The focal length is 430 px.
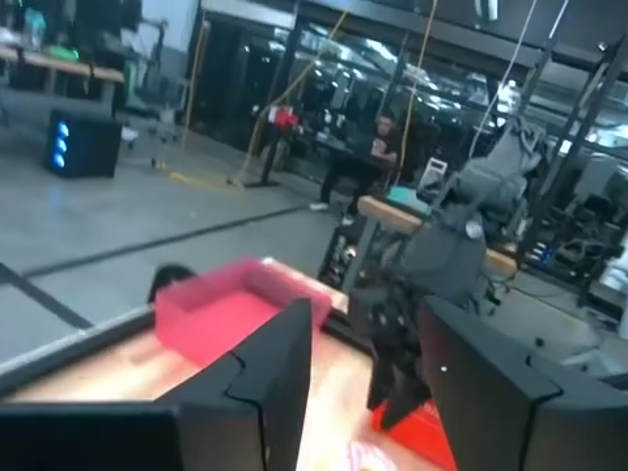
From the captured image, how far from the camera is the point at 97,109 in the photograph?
398.1 centimetres

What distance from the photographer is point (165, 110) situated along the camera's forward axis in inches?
224.55

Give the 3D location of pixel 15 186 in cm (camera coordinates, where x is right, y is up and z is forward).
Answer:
(-220.8, 36.3, 320.7)

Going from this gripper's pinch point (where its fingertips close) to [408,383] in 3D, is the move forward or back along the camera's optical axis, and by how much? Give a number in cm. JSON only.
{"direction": "forward", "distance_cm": 30.5}

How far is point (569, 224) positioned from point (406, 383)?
255.7 cm

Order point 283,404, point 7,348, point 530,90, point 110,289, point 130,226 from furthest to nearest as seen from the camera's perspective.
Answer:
point 530,90, point 130,226, point 110,289, point 7,348, point 283,404

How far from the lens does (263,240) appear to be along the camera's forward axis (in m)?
3.75

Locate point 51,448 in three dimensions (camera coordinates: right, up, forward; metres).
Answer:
(-0.022, -0.018, 0.036)

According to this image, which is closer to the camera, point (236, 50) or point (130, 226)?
point (130, 226)

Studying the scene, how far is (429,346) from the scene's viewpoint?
0.315 ft

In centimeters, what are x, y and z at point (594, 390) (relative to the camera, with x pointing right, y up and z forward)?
(4.1, -2.2, 5.9)

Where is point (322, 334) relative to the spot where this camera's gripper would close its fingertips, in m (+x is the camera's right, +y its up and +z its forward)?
(0.002, -0.162, 0.673)

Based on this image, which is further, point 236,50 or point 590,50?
point 236,50

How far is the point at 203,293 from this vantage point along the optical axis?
2.354ft

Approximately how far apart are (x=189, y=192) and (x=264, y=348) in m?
4.48

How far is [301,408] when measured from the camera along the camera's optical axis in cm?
8.7

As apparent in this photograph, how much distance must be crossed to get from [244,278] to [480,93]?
4453 millimetres

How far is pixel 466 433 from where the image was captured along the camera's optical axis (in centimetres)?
7.8

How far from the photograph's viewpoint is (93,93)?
3.95 m

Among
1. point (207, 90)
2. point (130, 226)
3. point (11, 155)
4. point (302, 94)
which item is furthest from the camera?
point (207, 90)

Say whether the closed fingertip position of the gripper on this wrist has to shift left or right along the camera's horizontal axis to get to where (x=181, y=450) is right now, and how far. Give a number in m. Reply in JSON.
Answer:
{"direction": "left", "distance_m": 0.026}

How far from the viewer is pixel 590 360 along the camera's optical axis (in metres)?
3.20

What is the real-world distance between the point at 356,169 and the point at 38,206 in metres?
3.32

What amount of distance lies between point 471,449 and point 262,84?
5.97m

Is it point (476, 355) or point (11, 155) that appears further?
point (11, 155)

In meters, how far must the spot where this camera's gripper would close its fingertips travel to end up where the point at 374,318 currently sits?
0.30

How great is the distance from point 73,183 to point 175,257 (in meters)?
1.41
